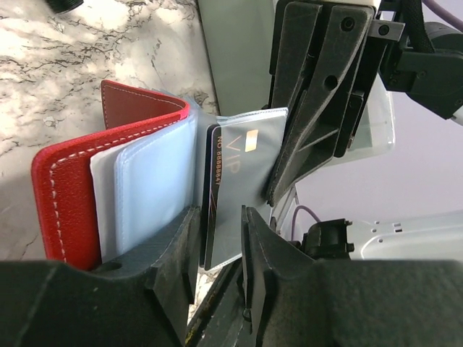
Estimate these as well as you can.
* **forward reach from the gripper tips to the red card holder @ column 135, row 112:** 0.04 meters
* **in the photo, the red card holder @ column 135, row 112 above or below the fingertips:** above
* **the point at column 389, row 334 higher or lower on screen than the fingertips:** lower
